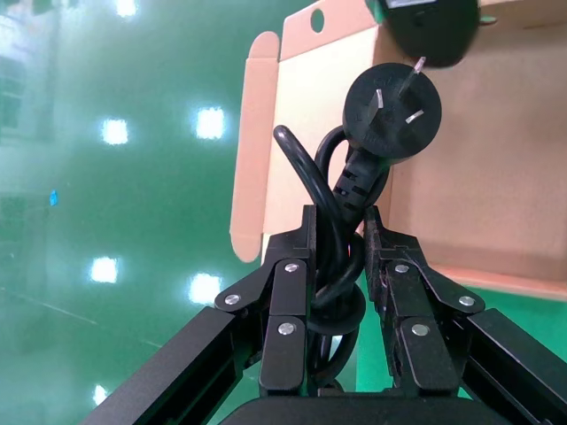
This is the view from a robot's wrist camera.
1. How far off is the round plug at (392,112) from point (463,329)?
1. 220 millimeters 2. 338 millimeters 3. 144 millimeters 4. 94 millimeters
4.
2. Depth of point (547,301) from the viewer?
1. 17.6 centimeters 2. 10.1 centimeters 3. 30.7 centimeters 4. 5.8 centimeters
3.
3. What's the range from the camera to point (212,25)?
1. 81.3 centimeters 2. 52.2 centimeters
2.
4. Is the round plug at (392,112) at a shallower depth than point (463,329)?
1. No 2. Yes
1.
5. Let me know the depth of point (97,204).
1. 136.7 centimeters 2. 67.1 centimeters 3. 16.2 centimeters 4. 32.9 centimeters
2.
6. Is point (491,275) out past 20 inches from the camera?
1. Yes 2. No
2.
